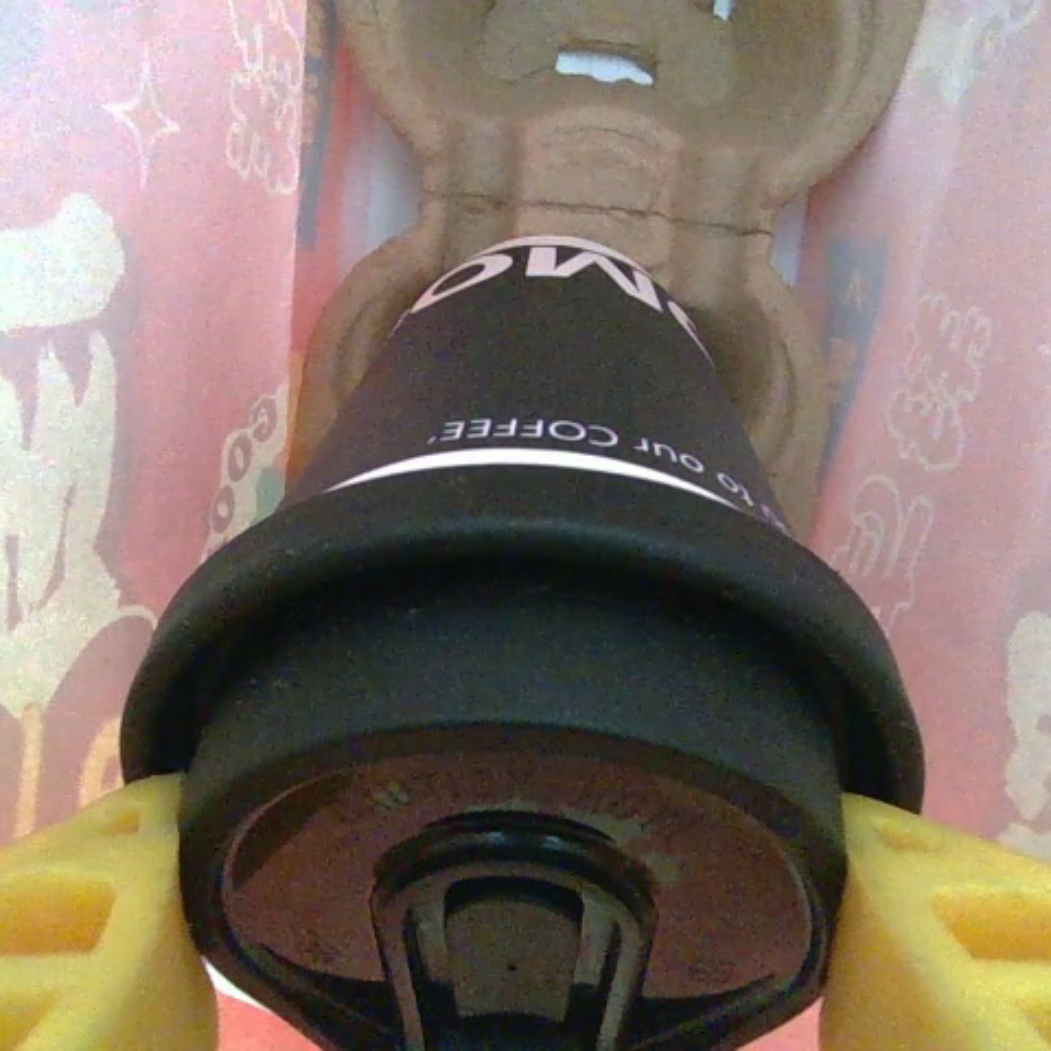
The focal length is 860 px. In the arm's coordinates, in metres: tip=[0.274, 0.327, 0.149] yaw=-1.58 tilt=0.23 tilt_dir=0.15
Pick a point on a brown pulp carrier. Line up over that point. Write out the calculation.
Brown pulp carrier: pixel (579, 134)
Spot straight below the gripper: (533, 840)
Offset right in the image ≈ 0.005 m
Offset up in the image ≈ 0.093 m
Image right, in the arm's axes = (cos(yaw), sin(yaw)) = (cos(-1.58), sin(-1.58)) = (-0.009, -1.000)
Image up, in the arm's axes = (-sin(yaw), cos(yaw)) = (1.000, -0.009)
Move = offset right × image right + offset up × image up = 0.005 × (-0.009, -1.000) + 0.093 × (1.000, -0.009) = (0.093, -0.006) m
Goal = tip + move = (0.274, 0.327) + (0.093, -0.006) = (0.367, 0.321) m
Distance to move = √(0.093² + (-0.006)²) = 0.093 m
Lined up already (within 0.02 m)? 0.093 ≥ 0.02, so no
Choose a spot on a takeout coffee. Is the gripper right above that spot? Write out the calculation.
Takeout coffee: pixel (544, 482)
Spot straight below the gripper: (533, 840)
Offset right in the image ≈ 0.001 m
Offset up in the image ≈ 0.041 m
Image right, in the arm's axes = (cos(yaw), sin(yaw)) = (cos(-1.58), sin(-1.58)) = (-0.009, -1.000)
Image up, in the arm's axes = (-sin(yaw), cos(yaw)) = (1.000, -0.009)
Move = offset right × image right + offset up × image up = 0.001 × (-0.009, -1.000) + 0.041 × (1.000, -0.009) = (0.041, -0.001) m
Goal = tip + move = (0.274, 0.327) + (0.041, -0.001) = (0.315, 0.326) m
Distance to move = √(0.041² + (-0.001)²) = 0.041 m
Lined up (within 0.02 m)? 0.041 ≥ 0.02, so no
